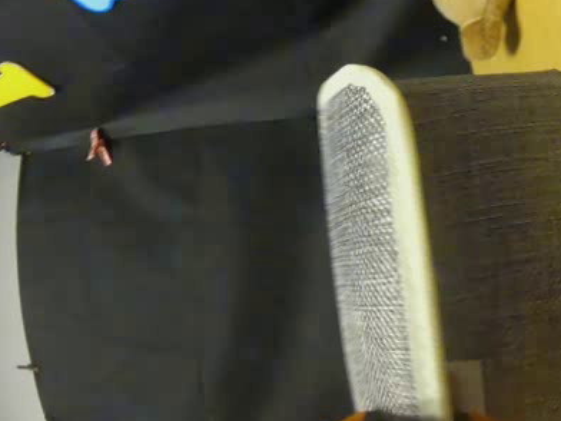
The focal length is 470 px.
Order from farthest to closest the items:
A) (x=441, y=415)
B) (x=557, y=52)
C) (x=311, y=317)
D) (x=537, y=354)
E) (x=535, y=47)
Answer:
(x=311, y=317) > (x=535, y=47) > (x=557, y=52) > (x=537, y=354) > (x=441, y=415)

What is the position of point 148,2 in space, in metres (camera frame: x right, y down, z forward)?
(-0.270, -0.423, 0.761)

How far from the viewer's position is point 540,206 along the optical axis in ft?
0.44

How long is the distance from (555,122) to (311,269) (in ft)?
3.15

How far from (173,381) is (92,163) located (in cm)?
74.7

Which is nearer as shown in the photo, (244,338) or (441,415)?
(441,415)

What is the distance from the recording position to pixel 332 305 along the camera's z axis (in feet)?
3.43

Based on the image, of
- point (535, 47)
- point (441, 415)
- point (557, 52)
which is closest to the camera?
point (441, 415)

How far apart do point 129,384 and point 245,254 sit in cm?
56.1

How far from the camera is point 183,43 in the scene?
3.053 feet

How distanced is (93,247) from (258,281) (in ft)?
1.78

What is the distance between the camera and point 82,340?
127.5 cm

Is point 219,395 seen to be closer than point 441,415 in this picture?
No

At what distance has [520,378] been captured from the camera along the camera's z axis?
0.13 m

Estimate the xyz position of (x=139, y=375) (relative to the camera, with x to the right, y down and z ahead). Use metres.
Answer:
(-0.419, 0.501, 1.195)

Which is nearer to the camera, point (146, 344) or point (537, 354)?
point (537, 354)

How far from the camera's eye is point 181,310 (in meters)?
1.18

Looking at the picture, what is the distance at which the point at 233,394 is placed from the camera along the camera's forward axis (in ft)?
3.60

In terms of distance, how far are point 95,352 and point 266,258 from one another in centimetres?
64.1

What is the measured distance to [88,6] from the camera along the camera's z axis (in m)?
0.74

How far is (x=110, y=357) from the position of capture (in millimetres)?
1234

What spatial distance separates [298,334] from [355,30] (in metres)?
0.78

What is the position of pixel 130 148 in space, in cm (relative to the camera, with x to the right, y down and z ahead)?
(-44.6, -20.4, 131.9)
